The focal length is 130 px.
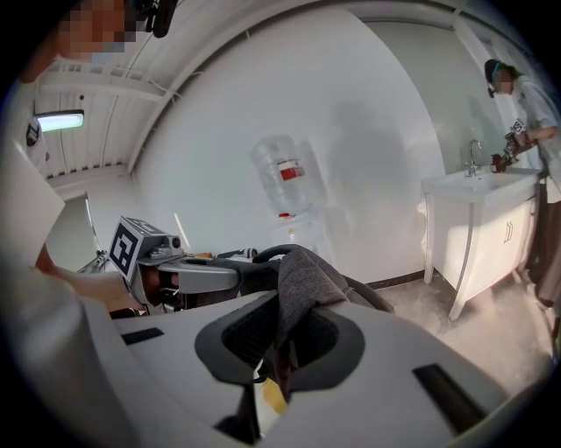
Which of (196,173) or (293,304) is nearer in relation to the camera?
(293,304)

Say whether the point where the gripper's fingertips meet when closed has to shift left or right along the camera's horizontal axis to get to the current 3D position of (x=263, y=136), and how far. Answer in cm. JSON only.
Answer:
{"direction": "left", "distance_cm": 14.4}

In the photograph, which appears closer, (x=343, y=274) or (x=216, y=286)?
(x=216, y=286)

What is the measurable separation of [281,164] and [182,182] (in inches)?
52.75

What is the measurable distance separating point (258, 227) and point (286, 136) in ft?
2.406

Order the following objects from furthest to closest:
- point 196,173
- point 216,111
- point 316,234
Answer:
point 196,173
point 216,111
point 316,234

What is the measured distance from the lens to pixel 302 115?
747mm

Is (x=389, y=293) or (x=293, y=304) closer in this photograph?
(x=293, y=304)

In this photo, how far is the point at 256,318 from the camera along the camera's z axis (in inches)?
3.04

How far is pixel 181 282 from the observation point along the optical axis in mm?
133

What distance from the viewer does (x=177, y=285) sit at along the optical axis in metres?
0.136

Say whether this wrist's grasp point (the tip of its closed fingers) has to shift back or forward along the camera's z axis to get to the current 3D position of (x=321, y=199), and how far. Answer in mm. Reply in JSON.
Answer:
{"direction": "forward", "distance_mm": 778}

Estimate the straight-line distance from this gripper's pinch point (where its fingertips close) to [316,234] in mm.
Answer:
576

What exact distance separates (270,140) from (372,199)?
72.7 cm

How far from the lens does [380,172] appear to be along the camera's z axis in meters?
0.710

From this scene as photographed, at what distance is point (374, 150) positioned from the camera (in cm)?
67.9

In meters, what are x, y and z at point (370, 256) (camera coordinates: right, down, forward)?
(0.656, 0.237, 0.892)

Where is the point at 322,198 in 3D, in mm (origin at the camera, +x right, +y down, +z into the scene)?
(263, -188, 881)

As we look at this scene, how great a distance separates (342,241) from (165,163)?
223.6 cm

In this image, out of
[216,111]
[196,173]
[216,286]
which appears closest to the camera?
[216,286]

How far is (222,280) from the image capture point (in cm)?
14.5

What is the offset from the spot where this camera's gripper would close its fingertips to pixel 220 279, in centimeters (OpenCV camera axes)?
(-6.9, 1.2, 3.8)

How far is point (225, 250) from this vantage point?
1.348 m

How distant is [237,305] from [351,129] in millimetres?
1015

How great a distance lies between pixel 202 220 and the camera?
133.1cm

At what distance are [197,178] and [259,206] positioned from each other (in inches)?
30.44

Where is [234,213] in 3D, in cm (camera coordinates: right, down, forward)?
(-44.7, -11.4, 116.2)
